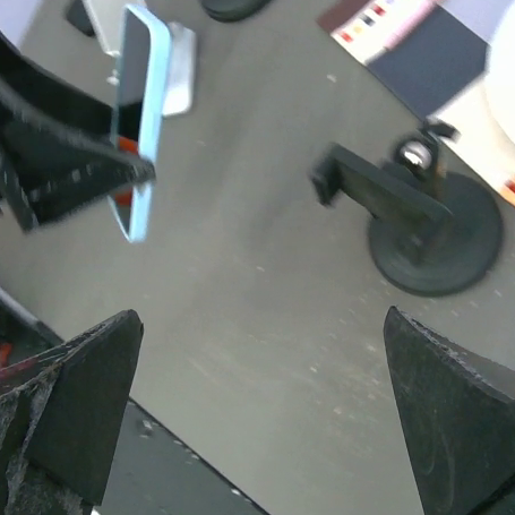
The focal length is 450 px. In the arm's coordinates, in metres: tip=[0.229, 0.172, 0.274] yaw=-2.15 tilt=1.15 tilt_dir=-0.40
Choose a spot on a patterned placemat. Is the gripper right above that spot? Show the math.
Patterned placemat: at (421, 36)
Going straight down, the gripper lands at: (377, 349)
Error right in the picture ≈ 0.061 m
Error up in the picture ≈ 0.296 m
Picture right, in the arm's axes = (cos(yaw), sin(yaw)) = (cos(-2.15), sin(-2.15)) = (-0.547, -0.837)
Picture up, in the arm's axes = (-sin(yaw), cos(yaw)) = (0.837, -0.547)
Move = error right * picture right + error up * picture up = 0.061 * (-0.547, -0.837) + 0.296 * (0.837, -0.547) = (0.214, -0.213) m
Target = tip + move = (0.229, 0.172) + (0.214, -0.213) = (0.443, -0.041) m
Length of the move = sqrt(0.214^2 + (-0.213)^2) = 0.302 m
Lined up (within 0.02 m)? 0.302 >= 0.02, so no
